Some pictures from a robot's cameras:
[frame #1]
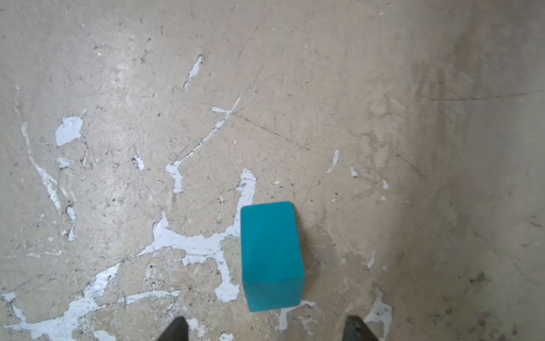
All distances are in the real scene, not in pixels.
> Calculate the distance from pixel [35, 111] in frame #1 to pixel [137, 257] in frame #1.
9.0cm
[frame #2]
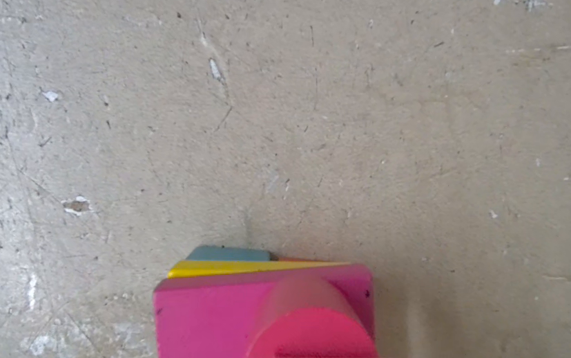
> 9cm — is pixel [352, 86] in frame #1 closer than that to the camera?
nope
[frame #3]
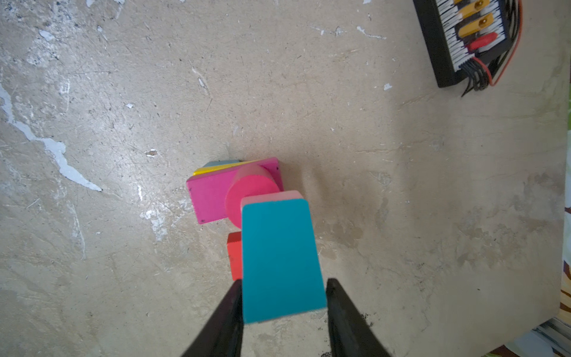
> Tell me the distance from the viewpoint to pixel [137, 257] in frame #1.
15.0cm
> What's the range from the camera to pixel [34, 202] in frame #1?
14.4cm
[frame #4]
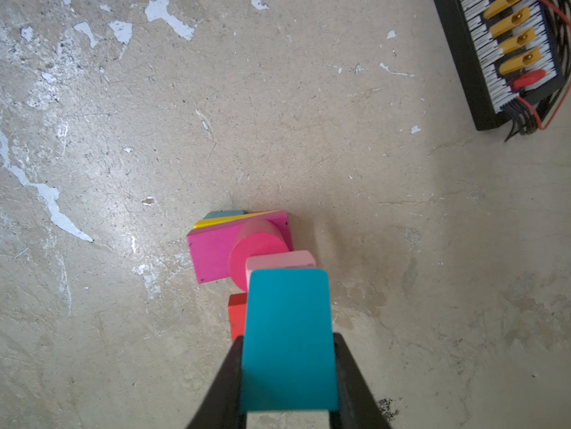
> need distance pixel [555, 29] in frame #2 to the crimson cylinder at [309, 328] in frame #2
16.1cm
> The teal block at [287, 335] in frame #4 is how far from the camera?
8.0cm
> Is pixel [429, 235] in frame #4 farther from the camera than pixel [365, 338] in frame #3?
yep
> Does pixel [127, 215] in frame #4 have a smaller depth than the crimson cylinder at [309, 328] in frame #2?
nope
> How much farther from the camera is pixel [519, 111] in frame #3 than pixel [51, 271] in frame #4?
4.3cm
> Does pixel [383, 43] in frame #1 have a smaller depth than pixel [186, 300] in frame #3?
yep
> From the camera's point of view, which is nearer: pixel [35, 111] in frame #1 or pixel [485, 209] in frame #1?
pixel [35, 111] in frame #1
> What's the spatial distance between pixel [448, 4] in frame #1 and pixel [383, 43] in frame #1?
4.1cm
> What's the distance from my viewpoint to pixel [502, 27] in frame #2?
18.5cm
